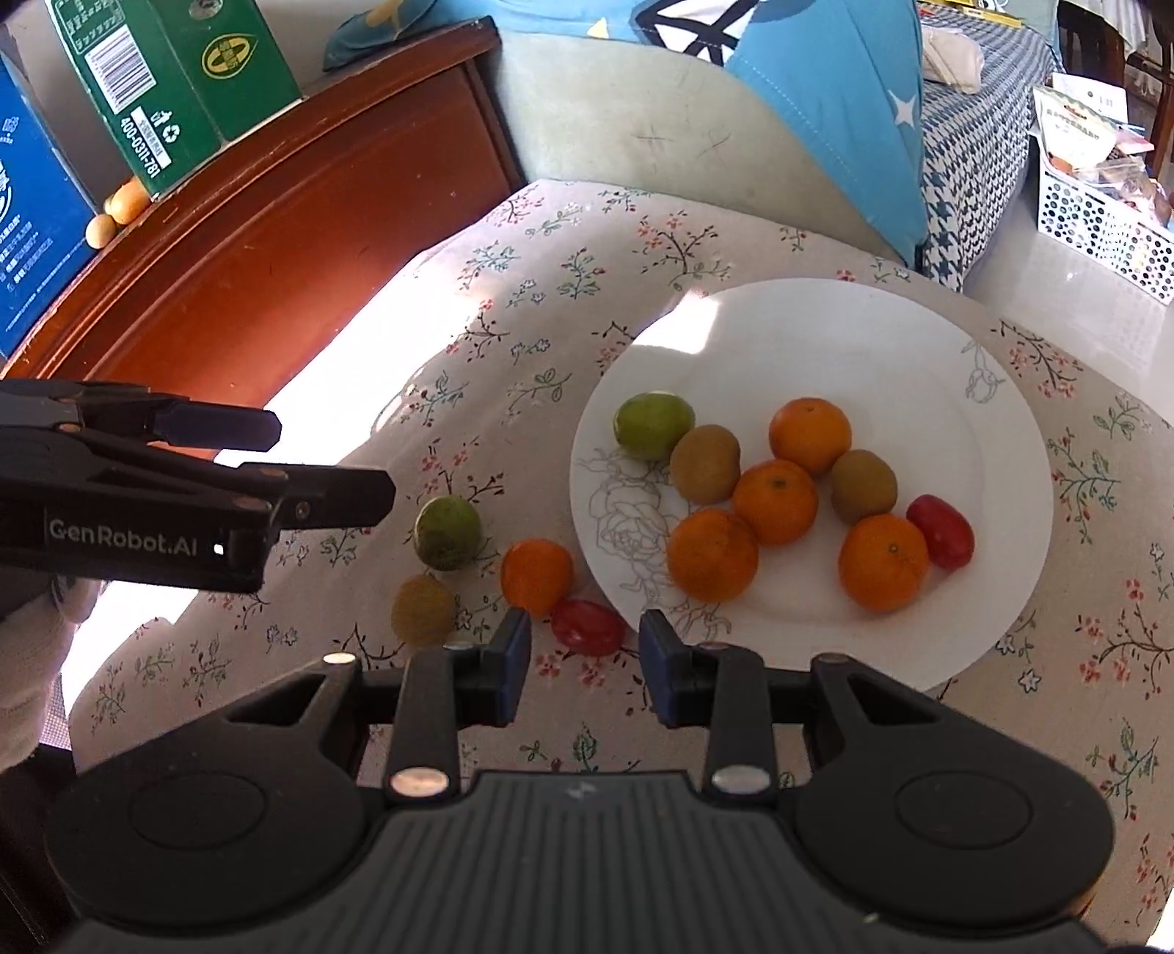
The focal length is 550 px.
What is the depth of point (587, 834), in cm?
4.9
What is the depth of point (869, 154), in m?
0.22
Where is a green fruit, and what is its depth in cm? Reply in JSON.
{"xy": [447, 531], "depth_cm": 22.0}
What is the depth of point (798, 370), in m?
0.23
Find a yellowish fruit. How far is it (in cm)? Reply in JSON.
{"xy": [424, 609], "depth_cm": 20.6}
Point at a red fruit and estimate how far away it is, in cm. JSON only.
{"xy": [587, 627], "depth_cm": 18.9}
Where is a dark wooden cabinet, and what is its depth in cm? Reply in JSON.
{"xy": [279, 219], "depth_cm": 29.6}
